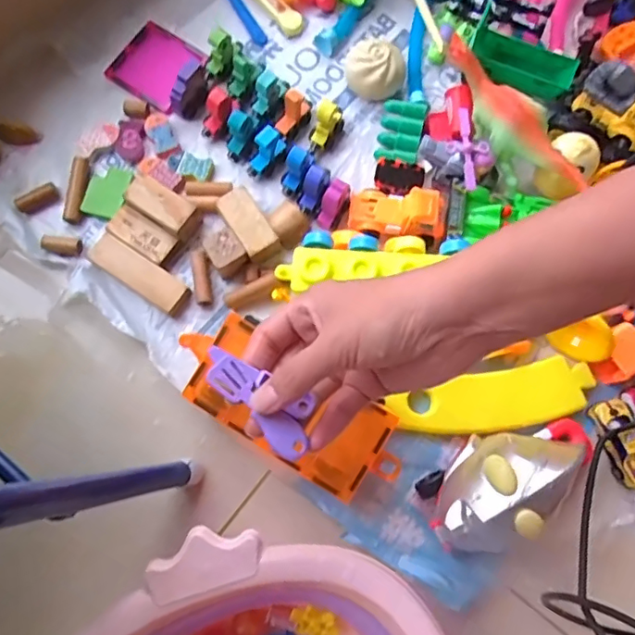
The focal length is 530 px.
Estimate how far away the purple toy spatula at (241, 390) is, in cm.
28.6
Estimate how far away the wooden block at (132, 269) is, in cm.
46.2
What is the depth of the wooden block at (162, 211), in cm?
47.0
